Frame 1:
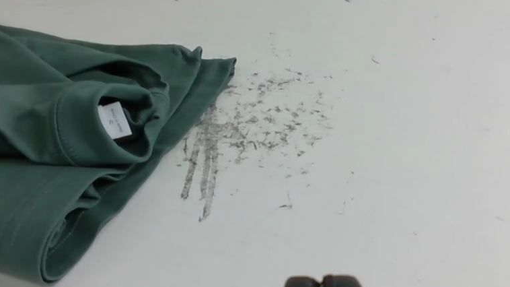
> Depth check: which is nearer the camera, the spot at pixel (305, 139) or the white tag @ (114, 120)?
the white tag @ (114, 120)
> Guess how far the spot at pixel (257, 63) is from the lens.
roughly 49 centimeters
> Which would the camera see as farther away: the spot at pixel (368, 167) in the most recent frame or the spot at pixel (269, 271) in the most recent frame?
the spot at pixel (368, 167) in the most recent frame
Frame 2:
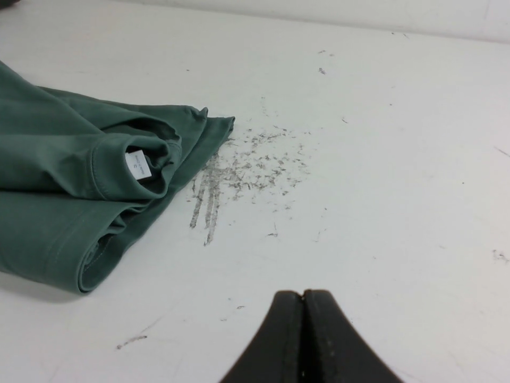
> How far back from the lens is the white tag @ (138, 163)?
roughly 35 centimeters
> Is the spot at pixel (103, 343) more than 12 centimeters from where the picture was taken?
yes
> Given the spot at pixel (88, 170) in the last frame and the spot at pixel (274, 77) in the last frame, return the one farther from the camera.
the spot at pixel (274, 77) in the last frame
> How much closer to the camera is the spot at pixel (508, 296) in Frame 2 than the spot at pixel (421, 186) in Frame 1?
6 centimeters
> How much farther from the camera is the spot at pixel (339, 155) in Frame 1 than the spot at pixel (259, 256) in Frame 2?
6 centimeters
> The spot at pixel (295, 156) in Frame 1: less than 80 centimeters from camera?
yes
